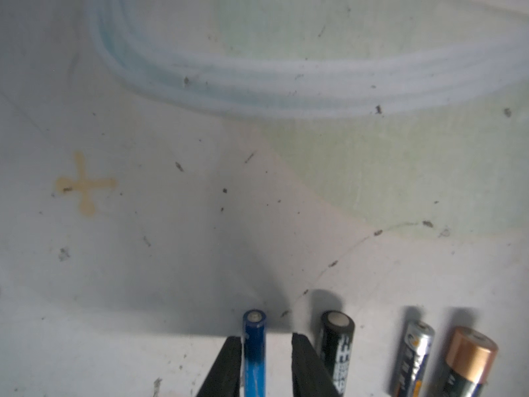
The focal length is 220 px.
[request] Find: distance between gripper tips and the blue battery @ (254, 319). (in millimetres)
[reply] ~9 millimetres
